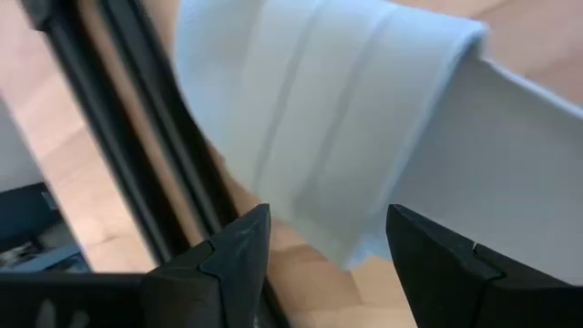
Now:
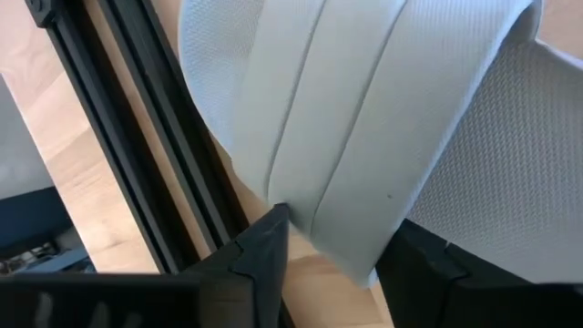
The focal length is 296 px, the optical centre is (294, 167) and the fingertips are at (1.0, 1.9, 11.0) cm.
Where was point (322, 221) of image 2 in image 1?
[309, 211]
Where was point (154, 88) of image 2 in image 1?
[149, 91]
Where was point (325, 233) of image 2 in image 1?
[312, 222]
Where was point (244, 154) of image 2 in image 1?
[237, 153]
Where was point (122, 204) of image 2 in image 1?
[117, 201]
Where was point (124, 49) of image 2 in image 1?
[120, 54]
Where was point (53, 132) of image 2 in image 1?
[46, 130]
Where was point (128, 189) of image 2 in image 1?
[125, 187]
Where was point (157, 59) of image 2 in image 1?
[152, 64]
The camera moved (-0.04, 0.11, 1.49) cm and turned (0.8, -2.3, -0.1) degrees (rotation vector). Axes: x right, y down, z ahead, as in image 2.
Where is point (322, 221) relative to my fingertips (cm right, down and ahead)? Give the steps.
Match in image 1: (309, 211)
Lens distortion: small
Corrected for the turn = (309, 211) rotated by (-0.8, 2.3, 0.1) degrees = (321, 215)
Parallax in y = 215 - 221 = -6 px, too small to triangulate
Estimated depth ≈ 9.9 cm
Right of the camera = (x - centre x) × depth / focal length = (322 - 294) × 9.9 / 296 = 0.9 cm
Down from the camera = (y - centre y) × depth / focal length = (221 - 167) × 9.9 / 296 = 1.8 cm
Offset = (right, down, depth) - fingertips = (0.9, 1.8, 9.9) - (1.0, 1.9, 11.0) = (-0.1, -0.1, -1.1) cm
Between the fingers? yes
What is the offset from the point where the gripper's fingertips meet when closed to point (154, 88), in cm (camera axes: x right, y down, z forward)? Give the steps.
Match in image 1: (149, 91)
Lens distortion: small
Corrected for the turn = (149, 91) rotated by (-0.8, 2.3, 0.1) degrees = (164, 97)
Parallax in x = 164 - 154 = 10 px
Pixels from centre = 164 - 294 = -130 px
Depth = (focal length × move right - pixels from centre × move ahead) / parallax = (296 × (-0.04) - (-130) × 1.49) / 10 = (-11.84 - (-193.7)) / 10 = 181.86 / 10 = 18.2 cm
Right of the camera = (x - centre x) × depth / focal length = (154 - 294) × 18.2 / 296 = -8.6 cm
Down from the camera = (y - centre y) × depth / focal length = (88 - 167) × 18.2 / 296 = -4.9 cm
Offset = (right, down, depth) - fingertips = (-8.6, -4.9, 18.2) - (1.0, 1.9, 11.0) = (-9.6, -6.8, 7.2) cm
Between the fingers? no
